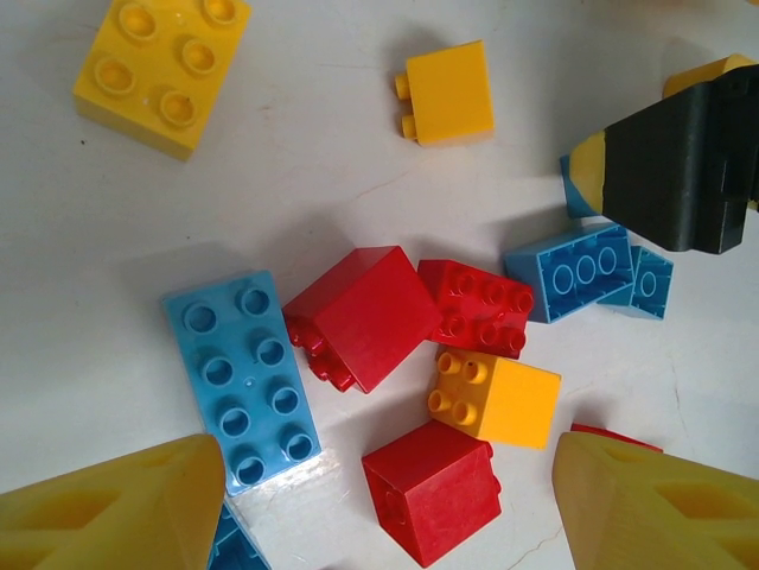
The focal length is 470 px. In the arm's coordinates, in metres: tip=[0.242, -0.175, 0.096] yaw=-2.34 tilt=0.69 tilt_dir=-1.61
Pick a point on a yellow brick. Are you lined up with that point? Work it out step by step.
Yellow brick: pixel (489, 397)
Going straight down, the gripper lands at: (289, 397)
Error right in the image: about 0.073 m
Error up in the image: about -0.008 m
Image right, in the arm's axes = (cos(yaw), sin(yaw)) = (cos(-2.34), sin(-2.34)) = (-0.696, -0.718)
Image up, in the arm's axes = (-sin(yaw), cos(yaw)) = (0.718, -0.696)
Move = error right * image right + error up * image up = 0.073 * (-0.696, -0.718) + (-0.008) * (0.718, -0.696) = (-0.057, -0.047) m
Goal = tip + move = (0.242, -0.175) + (-0.057, -0.047) = (0.185, -0.222) m
Distance to move = sqrt((-0.057)^2 + (-0.047)^2) = 0.074 m
Lined up (within 0.02 m)? 0.074 >= 0.02, so no
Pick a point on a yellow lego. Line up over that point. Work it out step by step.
Yellow lego: pixel (157, 64)
Going straight down, the gripper lands at: (289, 397)
Error right in the image: about -0.035 m
Error up in the image: about 0.095 m
Image right, in the arm's axes = (cos(yaw), sin(yaw)) = (cos(-2.34), sin(-2.34)) = (-0.696, -0.718)
Image up, in the arm's axes = (-sin(yaw), cos(yaw)) = (0.718, -0.696)
Move = error right * image right + error up * image up = -0.035 * (-0.696, -0.718) + 0.095 * (0.718, -0.696) = (0.093, -0.041) m
Goal = tip + move = (0.242, -0.175) + (0.093, -0.041) = (0.335, -0.216) m
Distance to move = sqrt(0.093^2 + (-0.041)^2) = 0.102 m
Lined up before moving (within 0.02 m)? 0.102 >= 0.02, so no
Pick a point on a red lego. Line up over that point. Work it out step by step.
Red lego: pixel (433, 486)
Going straight down, the gripper lands at: (289, 397)
Error right in the image: about 0.049 m
Error up in the image: about -0.036 m
Image right, in the arm's axes = (cos(yaw), sin(yaw)) = (cos(-2.34), sin(-2.34)) = (-0.696, -0.718)
Image up, in the arm's axes = (-sin(yaw), cos(yaw)) = (0.718, -0.696)
Move = error right * image right + error up * image up = 0.049 * (-0.696, -0.718) + (-0.036) * (0.718, -0.696) = (-0.060, -0.010) m
Goal = tip + move = (0.242, -0.175) + (-0.060, -0.010) = (0.182, -0.185) m
Distance to move = sqrt((-0.060)^2 + (-0.010)^2) = 0.061 m
Lined up before moving (within 0.02 m)? 0.061 >= 0.02, so no
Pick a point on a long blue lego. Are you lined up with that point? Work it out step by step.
Long blue lego: pixel (228, 325)
Going straight down, the gripper lands at: (289, 397)
Error right in the image: about -0.017 m
Error up in the image: about 0.024 m
Image right, in the arm's axes = (cos(yaw), sin(yaw)) = (cos(-2.34), sin(-2.34)) = (-0.696, -0.718)
Image up, in the arm's axes = (-sin(yaw), cos(yaw)) = (0.718, -0.696)
Move = error right * image right + error up * image up = -0.017 * (-0.696, -0.718) + 0.024 * (0.718, -0.696) = (0.029, -0.004) m
Goal = tip + move = (0.242, -0.175) + (0.029, -0.004) = (0.271, -0.179) m
Distance to move = sqrt(0.029^2 + (-0.004)^2) = 0.029 m
Lined up (within 0.02 m)? 0.029 >= 0.02, so no
